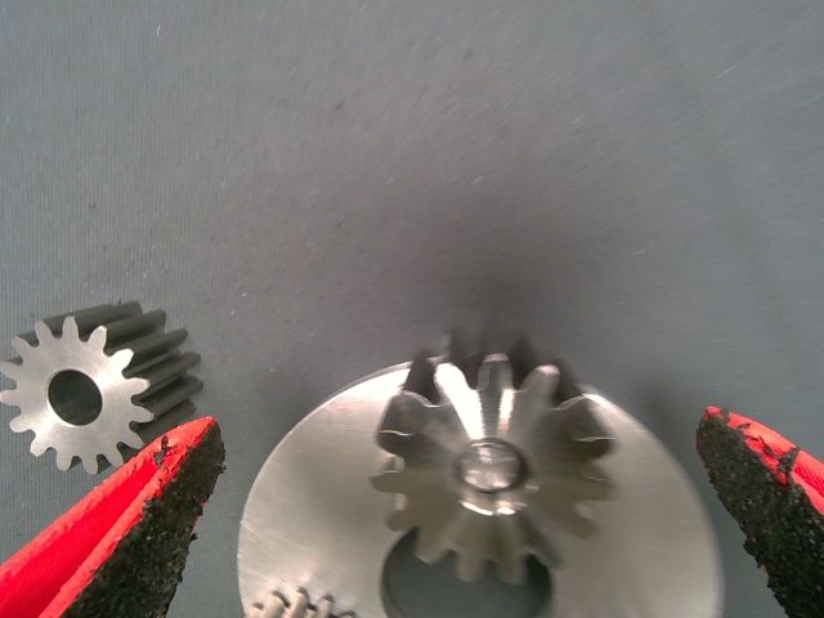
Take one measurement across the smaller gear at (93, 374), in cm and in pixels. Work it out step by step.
True size ≈ 3.3 cm
Edge pixels: (48, 318), (135, 425)
Apparent size = √((135 - 48)² + (425 - 318)²) = 138 px
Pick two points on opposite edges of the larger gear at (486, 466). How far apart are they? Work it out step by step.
True size ≈ 4.3 cm
Edge pixels: (391, 459), (604, 476)
Apparent size = √((604 - 391)² + (476 - 459)²) = 214 px
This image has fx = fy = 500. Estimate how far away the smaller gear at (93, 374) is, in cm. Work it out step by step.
Distance = focal length · true size / apparent size = 500 · 3.3 / 138 = 12.0 cm
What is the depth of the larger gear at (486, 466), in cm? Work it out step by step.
Distance = focal length · true size / apparent size = 500 · 4.3 / 214 = 10.0 cm
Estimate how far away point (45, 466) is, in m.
0.148
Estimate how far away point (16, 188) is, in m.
0.138
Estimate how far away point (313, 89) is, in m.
0.127
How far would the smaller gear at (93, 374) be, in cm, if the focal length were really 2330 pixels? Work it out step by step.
Distance = focal length · true size / apparent size = 2330 · 3.3 / 138 = 55.7 cm
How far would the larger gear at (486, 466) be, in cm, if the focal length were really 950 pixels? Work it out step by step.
Distance = focal length · true size / apparent size = 950 · 4.3 / 214 = 19.1 cm
